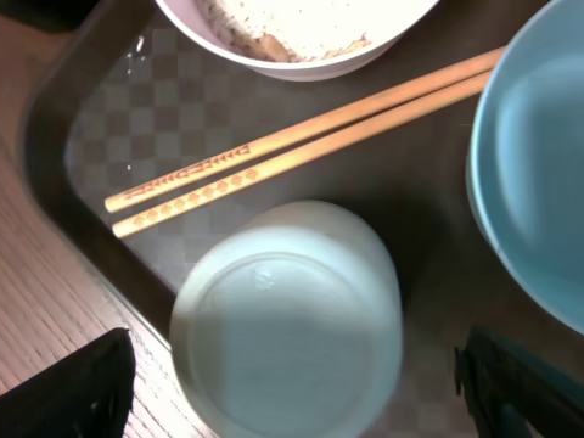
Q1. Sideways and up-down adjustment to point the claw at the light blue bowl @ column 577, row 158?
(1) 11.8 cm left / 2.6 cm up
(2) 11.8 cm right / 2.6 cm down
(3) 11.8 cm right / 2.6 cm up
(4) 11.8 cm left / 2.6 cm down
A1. 3

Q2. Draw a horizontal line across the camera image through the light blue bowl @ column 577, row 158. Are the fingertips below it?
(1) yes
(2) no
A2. 1

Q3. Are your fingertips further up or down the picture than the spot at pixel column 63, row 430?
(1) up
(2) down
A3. 1

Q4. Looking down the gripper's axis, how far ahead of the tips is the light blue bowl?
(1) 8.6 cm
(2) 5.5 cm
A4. 1

